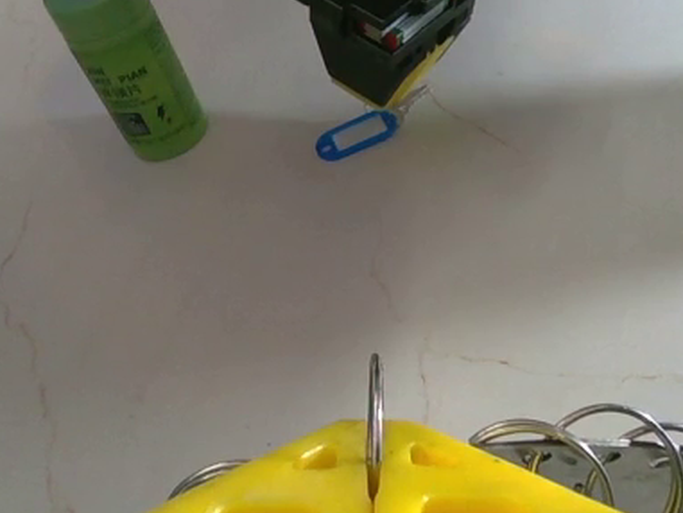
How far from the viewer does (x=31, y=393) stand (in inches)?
13.46

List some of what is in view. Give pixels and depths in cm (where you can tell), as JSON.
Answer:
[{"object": "blue key", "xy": [357, 139], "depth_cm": 39.1}, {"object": "cylinder", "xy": [126, 60], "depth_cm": 36.4}, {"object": "keyring", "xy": [375, 399]}]

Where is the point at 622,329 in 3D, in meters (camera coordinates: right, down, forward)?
(0.118, 0.030, 0.293)

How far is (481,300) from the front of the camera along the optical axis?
1.039ft

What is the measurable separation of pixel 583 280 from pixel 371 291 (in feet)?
0.314

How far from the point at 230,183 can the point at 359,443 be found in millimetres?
323

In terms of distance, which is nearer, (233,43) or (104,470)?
(104,470)

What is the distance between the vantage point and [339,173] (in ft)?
1.258

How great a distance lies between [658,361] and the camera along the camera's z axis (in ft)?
0.924

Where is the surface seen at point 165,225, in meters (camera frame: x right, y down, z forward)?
(-0.096, -0.018, 0.389)

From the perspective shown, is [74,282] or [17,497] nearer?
[17,497]

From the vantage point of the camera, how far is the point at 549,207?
1.111ft

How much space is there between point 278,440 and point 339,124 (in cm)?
18.8

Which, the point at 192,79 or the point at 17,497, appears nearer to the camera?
the point at 17,497

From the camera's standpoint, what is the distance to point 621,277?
1.009ft

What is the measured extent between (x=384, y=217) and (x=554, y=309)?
9.7 cm

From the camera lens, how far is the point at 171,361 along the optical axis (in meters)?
0.335

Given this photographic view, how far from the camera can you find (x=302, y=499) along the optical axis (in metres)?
0.074
